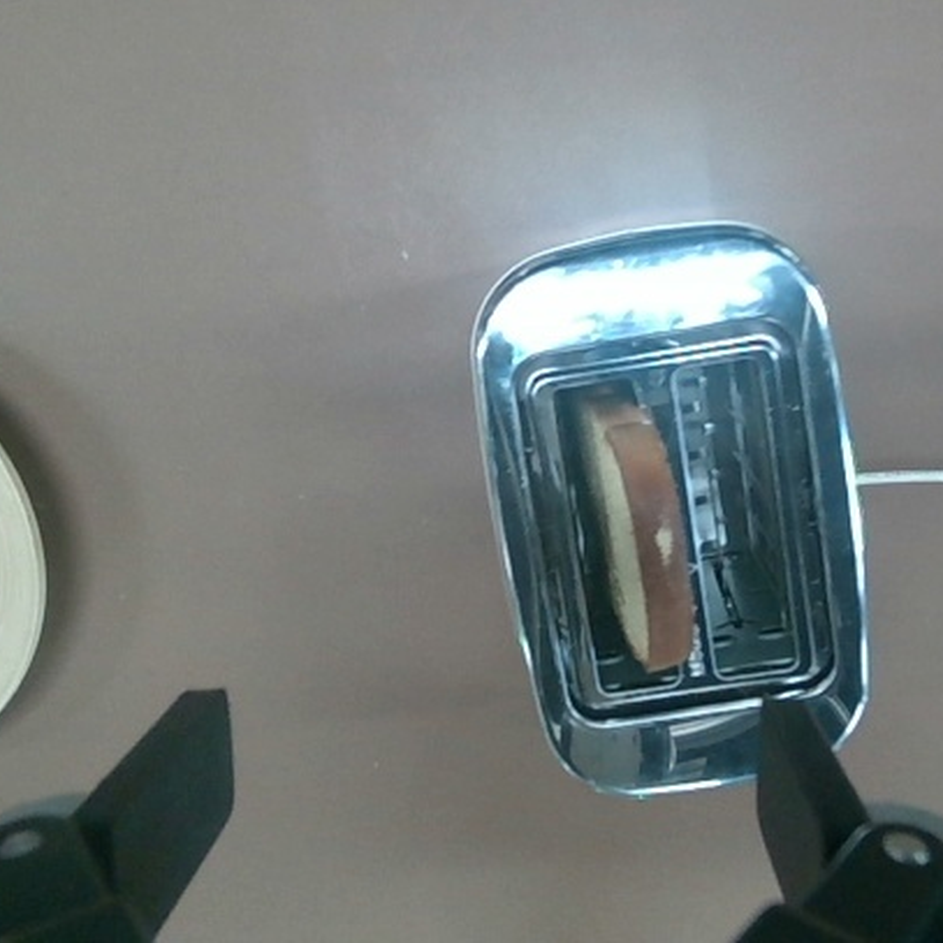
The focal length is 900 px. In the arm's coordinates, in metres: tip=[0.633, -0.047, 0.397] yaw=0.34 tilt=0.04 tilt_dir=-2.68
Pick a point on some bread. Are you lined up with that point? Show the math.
Bread: pixel (629, 469)
Where the gripper would land: (556, 466)
Error right in the picture ~ 0.029 m
Error up in the picture ~ 0.008 m
Picture right, in the arm's axes = (cos(yaw), sin(yaw)) = (cos(0.34), sin(0.34)) = (0.943, 0.333)
Picture up, in the arm's axes = (-sin(yaw), cos(yaw)) = (-0.333, 0.943)
Move = error right * picture right + error up * picture up = 0.029 * (0.943, 0.333) + 0.008 * (-0.333, 0.943) = (0.025, 0.017) m
Target = tip + move = (0.633, -0.047) + (0.025, 0.017) = (0.658, -0.030) m
Distance to move = sqrt(0.025**2 + 0.017**2) = 0.030 m
Lined up (within 0.02 m)? 0.030 >= 0.02, so no
